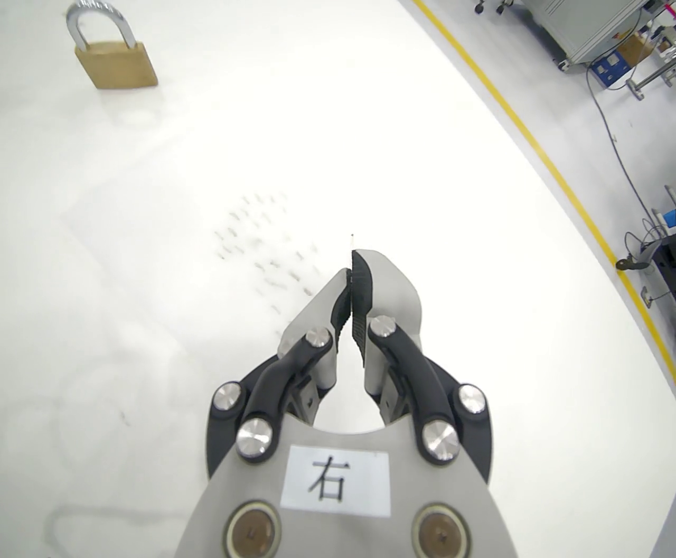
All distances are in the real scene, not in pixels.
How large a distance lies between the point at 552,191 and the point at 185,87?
1.992 metres

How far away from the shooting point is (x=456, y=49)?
1.685m

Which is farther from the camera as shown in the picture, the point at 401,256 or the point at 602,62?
the point at 602,62

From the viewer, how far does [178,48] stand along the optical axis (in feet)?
0.660

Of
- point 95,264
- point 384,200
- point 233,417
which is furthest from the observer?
point 384,200

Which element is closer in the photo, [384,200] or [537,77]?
[384,200]

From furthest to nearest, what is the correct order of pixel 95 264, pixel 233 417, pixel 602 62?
1. pixel 602 62
2. pixel 95 264
3. pixel 233 417

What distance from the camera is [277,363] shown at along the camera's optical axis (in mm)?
74

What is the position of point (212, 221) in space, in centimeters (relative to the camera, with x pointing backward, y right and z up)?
(-17.2, -9.2, 2.9)

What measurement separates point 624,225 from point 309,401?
262.8 centimetres

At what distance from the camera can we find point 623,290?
1456mm

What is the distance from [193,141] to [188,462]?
0.708 ft

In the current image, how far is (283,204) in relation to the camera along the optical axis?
189 millimetres

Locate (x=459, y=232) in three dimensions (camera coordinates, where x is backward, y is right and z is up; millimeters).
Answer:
(-230, 106, 28)

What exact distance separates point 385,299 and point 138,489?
183 millimetres

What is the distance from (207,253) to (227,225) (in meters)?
0.023

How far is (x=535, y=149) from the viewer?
1625 millimetres

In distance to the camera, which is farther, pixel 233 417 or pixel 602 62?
pixel 602 62

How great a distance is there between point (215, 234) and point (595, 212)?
233.9cm

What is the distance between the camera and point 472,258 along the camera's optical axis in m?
0.226

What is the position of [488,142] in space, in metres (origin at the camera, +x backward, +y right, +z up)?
(-0.278, 0.162, 0.134)

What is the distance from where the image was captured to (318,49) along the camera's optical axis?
0.793 ft

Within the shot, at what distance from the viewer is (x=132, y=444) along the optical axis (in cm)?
13.1
